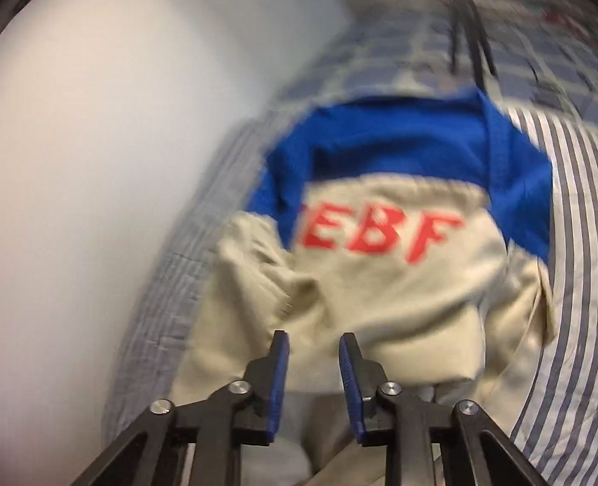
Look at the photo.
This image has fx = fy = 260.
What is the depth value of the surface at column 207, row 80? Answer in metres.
0.42

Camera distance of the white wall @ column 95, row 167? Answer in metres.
0.30

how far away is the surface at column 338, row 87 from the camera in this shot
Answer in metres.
0.45

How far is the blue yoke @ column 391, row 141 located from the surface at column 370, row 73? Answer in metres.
0.31

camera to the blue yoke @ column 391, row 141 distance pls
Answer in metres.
0.25

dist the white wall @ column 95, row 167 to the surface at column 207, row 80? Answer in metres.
0.26

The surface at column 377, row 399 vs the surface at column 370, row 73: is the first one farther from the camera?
no

